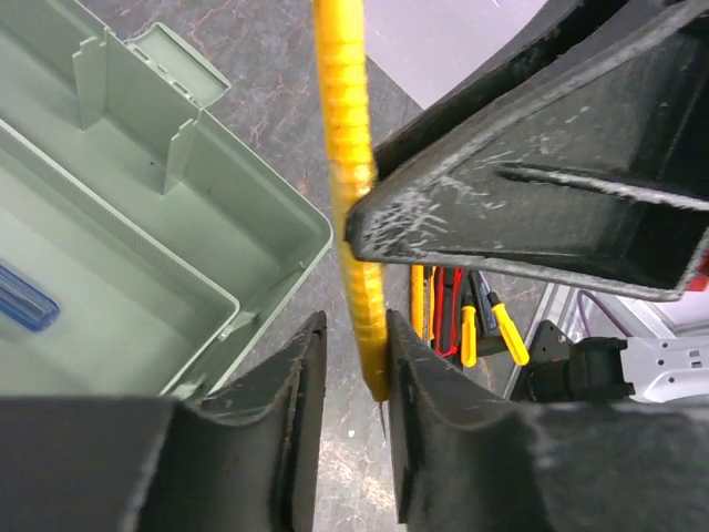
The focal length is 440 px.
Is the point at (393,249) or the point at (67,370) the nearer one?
The point at (393,249) is closest.
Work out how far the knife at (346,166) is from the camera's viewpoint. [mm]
That's 93 mm.
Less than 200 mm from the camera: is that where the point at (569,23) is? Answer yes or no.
yes
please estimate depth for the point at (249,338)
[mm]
339 mm from the camera.
